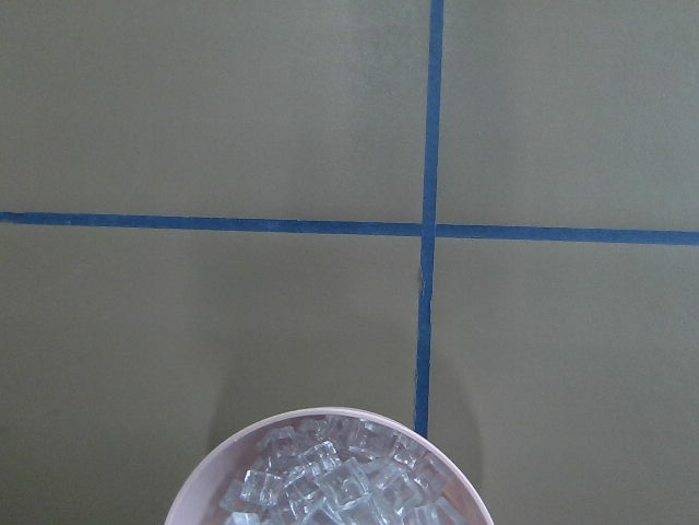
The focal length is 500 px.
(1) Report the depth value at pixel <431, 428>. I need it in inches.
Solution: Somewhere near 15 in.
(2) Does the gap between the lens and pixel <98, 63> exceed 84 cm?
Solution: no
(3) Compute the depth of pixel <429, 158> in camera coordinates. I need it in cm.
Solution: That's 39 cm.
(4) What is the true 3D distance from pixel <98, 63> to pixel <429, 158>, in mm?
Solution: It comes to 284 mm.
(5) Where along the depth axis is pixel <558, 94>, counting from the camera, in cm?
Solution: I'd say 39 cm.
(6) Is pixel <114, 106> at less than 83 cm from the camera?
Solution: yes
